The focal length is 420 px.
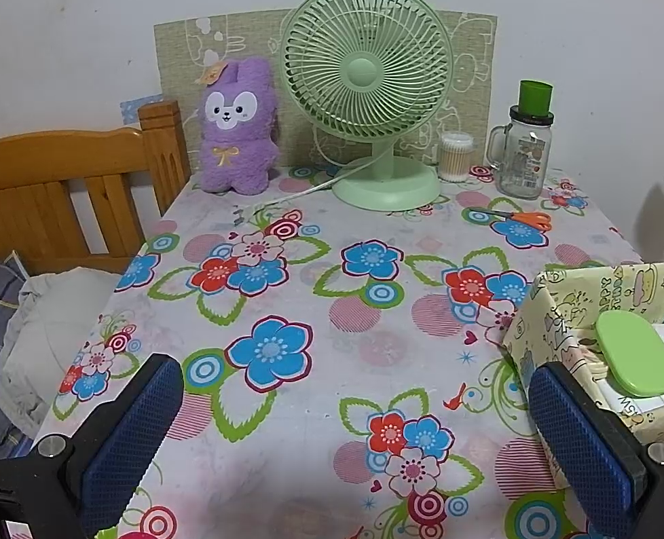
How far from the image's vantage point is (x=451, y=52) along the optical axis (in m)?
0.438

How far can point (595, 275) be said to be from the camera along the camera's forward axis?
310 millimetres

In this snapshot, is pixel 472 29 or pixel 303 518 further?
pixel 472 29

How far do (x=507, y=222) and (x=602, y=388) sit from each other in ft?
1.138

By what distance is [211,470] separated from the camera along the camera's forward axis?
29.3 cm

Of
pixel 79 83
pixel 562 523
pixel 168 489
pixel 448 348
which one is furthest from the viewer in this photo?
pixel 79 83

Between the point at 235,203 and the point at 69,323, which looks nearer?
the point at 69,323

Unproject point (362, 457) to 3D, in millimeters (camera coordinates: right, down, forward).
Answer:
(22, 147, 301)

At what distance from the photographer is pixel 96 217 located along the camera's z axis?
785 millimetres

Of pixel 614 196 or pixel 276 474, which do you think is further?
pixel 614 196

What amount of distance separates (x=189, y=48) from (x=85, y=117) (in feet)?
0.868

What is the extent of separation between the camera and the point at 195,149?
28.79 inches

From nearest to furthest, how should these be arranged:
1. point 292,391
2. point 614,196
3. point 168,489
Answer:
point 168,489 → point 292,391 → point 614,196

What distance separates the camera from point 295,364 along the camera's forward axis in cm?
38.2

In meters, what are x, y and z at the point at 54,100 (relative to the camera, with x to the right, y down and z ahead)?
(-0.569, -0.326, 0.658)

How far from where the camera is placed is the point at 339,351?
39.2 centimetres

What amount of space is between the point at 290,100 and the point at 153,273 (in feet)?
1.254

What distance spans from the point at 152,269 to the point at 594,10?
2.818 feet

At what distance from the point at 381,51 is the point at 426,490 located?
1.456ft

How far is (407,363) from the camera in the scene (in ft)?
1.235

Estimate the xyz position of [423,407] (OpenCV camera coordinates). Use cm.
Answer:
(7.6, 11.8, 33.5)

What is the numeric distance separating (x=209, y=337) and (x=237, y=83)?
42.2 cm

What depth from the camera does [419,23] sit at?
0.413 meters
